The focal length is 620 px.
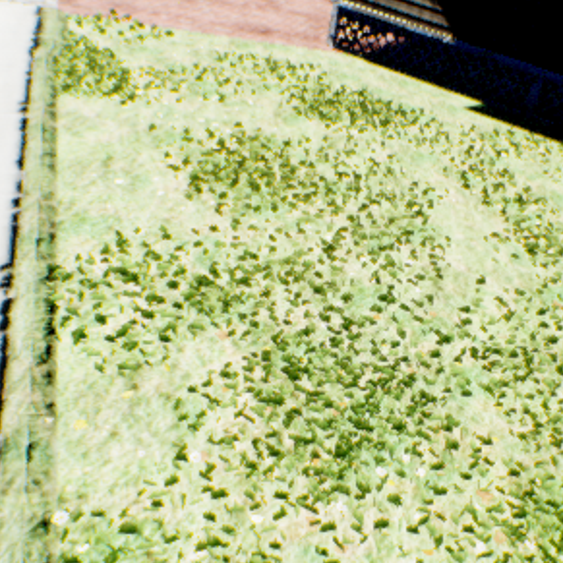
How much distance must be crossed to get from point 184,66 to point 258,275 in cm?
656

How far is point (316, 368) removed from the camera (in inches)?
216

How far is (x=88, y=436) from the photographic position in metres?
4.64

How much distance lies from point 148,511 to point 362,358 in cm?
240

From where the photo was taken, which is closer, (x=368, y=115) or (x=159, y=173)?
(x=159, y=173)

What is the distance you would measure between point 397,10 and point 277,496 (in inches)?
499

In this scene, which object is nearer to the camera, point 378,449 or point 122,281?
point 378,449

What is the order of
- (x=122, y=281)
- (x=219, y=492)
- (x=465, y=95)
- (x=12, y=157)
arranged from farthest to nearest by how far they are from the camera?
(x=465, y=95)
(x=12, y=157)
(x=122, y=281)
(x=219, y=492)

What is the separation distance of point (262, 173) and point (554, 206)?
4.70 metres

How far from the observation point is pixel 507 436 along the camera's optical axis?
5049 millimetres

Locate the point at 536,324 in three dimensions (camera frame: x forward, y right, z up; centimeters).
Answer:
(662, 290, -49)

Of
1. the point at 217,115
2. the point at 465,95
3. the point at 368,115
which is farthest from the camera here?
the point at 465,95

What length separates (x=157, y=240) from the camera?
6.91m

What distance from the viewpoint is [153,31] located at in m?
13.6

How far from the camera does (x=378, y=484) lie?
444cm

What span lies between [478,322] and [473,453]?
209 centimetres

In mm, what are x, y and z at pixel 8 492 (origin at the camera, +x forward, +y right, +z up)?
(4068, -1641, -1323)

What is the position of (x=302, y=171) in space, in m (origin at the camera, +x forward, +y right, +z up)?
(9.15, 0.37, 1.54)

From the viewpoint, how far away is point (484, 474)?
4.60 m

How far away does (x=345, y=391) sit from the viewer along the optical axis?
17.1 feet

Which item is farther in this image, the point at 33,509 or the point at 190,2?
the point at 190,2

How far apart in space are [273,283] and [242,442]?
7.47 feet

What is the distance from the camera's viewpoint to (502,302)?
6.81 metres
